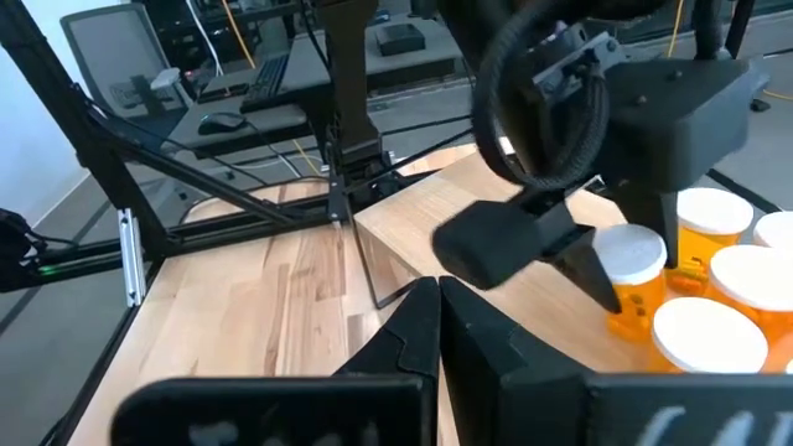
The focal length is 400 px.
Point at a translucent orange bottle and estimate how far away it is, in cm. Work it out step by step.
Position in the image: (628, 247)
Edges: (625, 224), (645, 341)
Size in the image = √((645 - 625)² + (341 - 224)²) = 119 px
True size ≈ 7.8 cm
Distance = focal length × true size / size in the image = 400 × 7.8 / 119 = 26.2 cm
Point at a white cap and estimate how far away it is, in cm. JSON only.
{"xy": [709, 340], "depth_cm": 19.1}
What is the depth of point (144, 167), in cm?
67.3
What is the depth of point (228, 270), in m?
0.633
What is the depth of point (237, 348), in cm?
50.3
